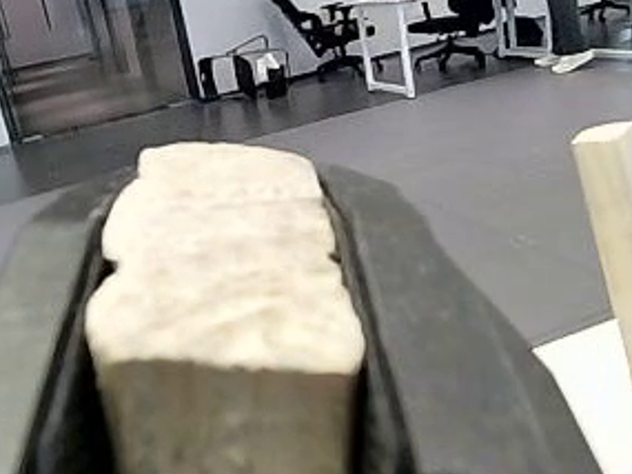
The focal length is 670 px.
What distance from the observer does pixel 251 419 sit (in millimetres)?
62

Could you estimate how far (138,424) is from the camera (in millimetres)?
62

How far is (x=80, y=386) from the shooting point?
2.43 inches

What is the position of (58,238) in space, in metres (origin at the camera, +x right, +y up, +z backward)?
(-0.027, 0.000, -0.069)

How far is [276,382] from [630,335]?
25.2 centimetres

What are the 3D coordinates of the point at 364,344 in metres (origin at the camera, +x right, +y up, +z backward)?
(0.004, -0.010, -0.063)

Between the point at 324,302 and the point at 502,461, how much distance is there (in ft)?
0.066

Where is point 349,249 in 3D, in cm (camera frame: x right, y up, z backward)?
(0.3, -0.1, -7.1)

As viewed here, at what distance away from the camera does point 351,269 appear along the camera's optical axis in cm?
6.9

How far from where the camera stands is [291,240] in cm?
7.1

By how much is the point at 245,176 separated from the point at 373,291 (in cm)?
2.5

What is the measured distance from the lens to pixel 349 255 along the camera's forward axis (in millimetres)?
70

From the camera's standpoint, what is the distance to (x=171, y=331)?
6.1 cm

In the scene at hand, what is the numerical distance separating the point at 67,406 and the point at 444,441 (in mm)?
32

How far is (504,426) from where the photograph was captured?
60 mm

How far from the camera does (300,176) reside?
0.272 feet
